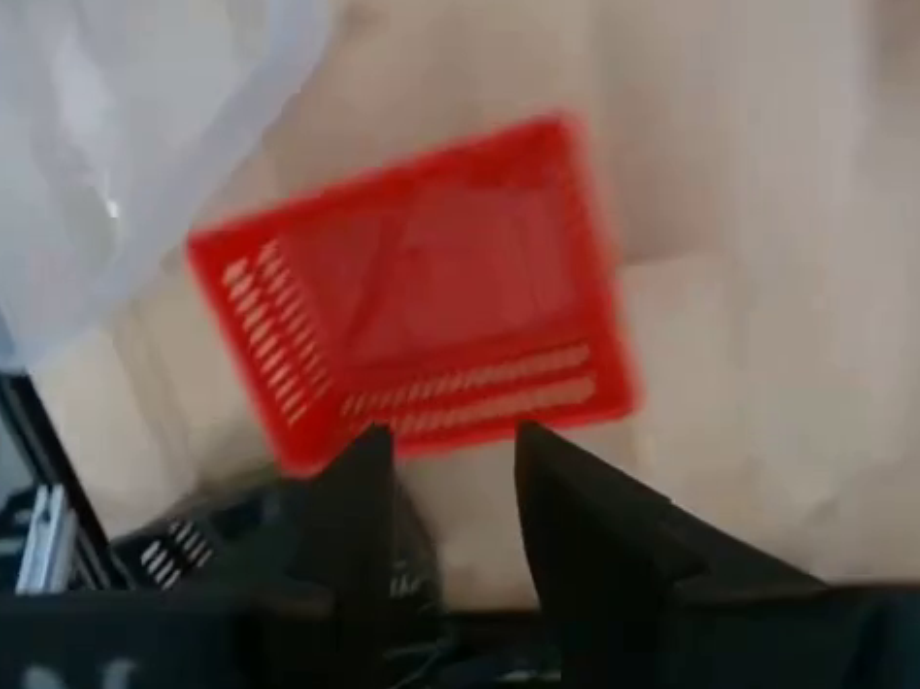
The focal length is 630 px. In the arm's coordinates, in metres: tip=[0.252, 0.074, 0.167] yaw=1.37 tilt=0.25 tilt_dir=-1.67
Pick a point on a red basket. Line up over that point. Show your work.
Red basket: at (412, 292)
Going straight down, the gripper lands at: (530, 246)
Offset right in the picture ≈ -0.050 m
Offset up in the picture ≈ -0.024 m
Picture right, in the arm's axes = (cos(yaw), sin(yaw)) = (cos(1.37), sin(1.37)) = (0.199, 0.980)
Picture up, in the arm's axes = (-sin(yaw), cos(yaw)) = (-0.980, 0.199)
Move = offset right × picture right + offset up × picture up = -0.050 × (0.199, 0.980) + (-0.024) × (-0.980, 0.199) = (0.014, -0.054) m
Target = tip + move = (0.252, 0.074) + (0.014, -0.054) = (0.266, 0.020) m
Length of the move = √(0.014² + (-0.054)²) = 0.056 m
Lined up to begin with (within 0.02 m)? 0.056 ≥ 0.02, so no
